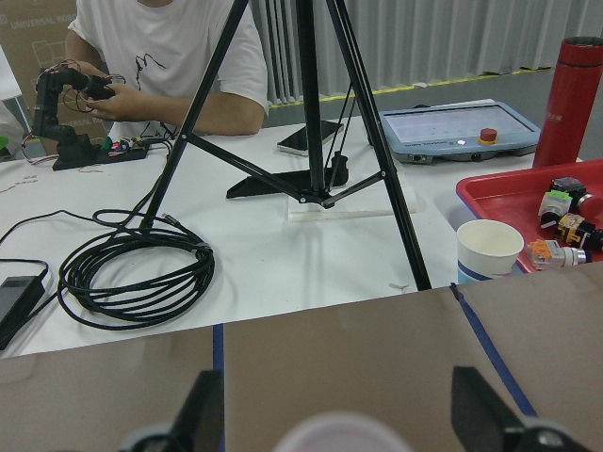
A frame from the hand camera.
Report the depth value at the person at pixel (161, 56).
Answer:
44 in.
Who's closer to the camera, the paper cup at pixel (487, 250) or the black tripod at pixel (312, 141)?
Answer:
The paper cup.
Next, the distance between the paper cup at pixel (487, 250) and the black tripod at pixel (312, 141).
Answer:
11 in.
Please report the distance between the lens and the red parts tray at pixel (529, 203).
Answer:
27 in.
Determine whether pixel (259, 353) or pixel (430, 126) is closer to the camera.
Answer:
Pixel (259, 353).
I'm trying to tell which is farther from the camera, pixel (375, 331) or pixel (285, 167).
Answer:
Pixel (285, 167).
